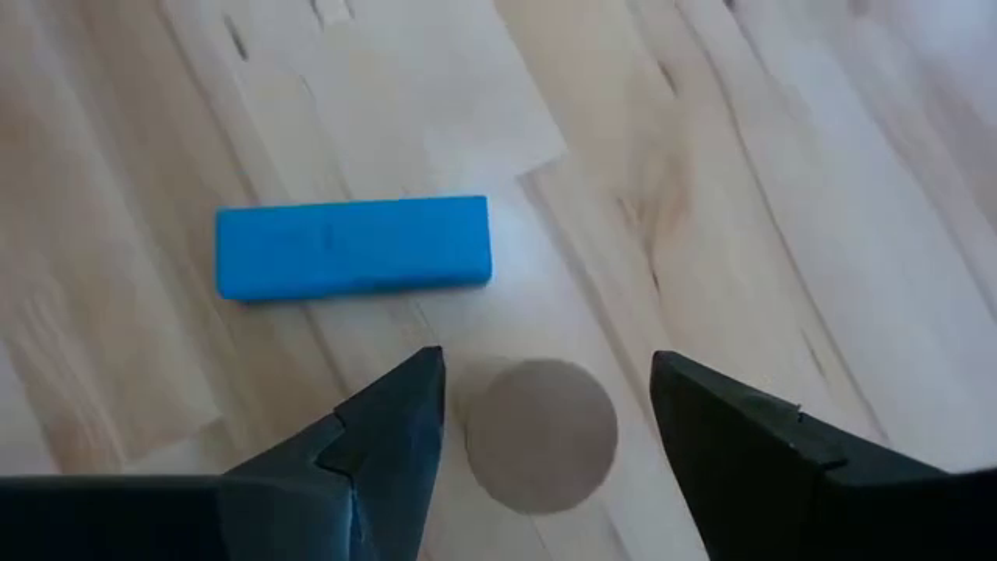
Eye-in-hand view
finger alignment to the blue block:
Left: 5 cm; up: 1 cm
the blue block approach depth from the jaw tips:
4 cm
